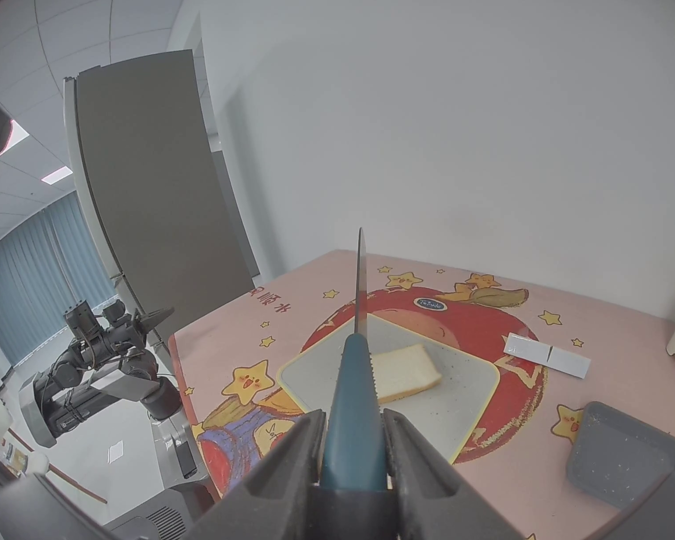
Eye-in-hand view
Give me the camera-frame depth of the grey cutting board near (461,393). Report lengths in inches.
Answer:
9 inches
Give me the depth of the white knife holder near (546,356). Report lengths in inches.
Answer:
8 inches
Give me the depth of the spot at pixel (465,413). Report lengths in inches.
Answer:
8 inches
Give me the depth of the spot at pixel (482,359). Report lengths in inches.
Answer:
10 inches
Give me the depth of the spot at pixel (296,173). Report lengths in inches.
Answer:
33 inches
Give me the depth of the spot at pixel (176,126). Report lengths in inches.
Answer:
28 inches
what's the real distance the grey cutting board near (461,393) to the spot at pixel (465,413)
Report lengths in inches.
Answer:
1 inch
